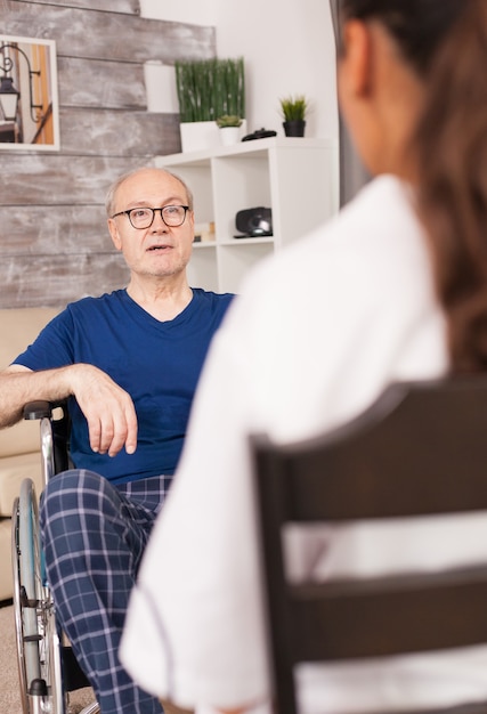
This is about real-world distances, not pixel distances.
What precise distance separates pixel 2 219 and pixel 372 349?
11.0 feet

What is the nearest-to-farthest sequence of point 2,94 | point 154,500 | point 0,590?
1. point 154,500
2. point 0,590
3. point 2,94

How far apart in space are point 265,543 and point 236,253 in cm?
348

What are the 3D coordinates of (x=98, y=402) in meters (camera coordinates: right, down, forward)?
(-0.25, 0.08, 1.78)

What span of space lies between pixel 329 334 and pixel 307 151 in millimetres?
3219

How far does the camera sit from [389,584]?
2.33 feet

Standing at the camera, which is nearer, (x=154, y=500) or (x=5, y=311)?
(x=154, y=500)

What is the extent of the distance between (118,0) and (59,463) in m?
2.65

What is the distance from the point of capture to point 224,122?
405 cm

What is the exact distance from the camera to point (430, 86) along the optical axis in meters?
0.72

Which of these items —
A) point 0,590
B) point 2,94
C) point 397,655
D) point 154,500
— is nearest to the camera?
point 397,655

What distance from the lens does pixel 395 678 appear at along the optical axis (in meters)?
0.77

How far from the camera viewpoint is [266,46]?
4.18 metres

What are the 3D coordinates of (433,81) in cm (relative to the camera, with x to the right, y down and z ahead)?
(13, -19, 72)

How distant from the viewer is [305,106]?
3898 millimetres

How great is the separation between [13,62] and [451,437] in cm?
356

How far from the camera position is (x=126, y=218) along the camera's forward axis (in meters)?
2.44

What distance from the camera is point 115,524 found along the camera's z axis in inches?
70.8

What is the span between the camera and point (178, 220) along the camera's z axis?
2443 mm

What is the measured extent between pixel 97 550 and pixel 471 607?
3.58 ft

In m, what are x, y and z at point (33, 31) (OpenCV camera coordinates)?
(-0.81, -1.25, 3.97)

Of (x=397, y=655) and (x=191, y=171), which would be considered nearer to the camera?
(x=397, y=655)

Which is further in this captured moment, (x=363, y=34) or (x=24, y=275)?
(x=24, y=275)
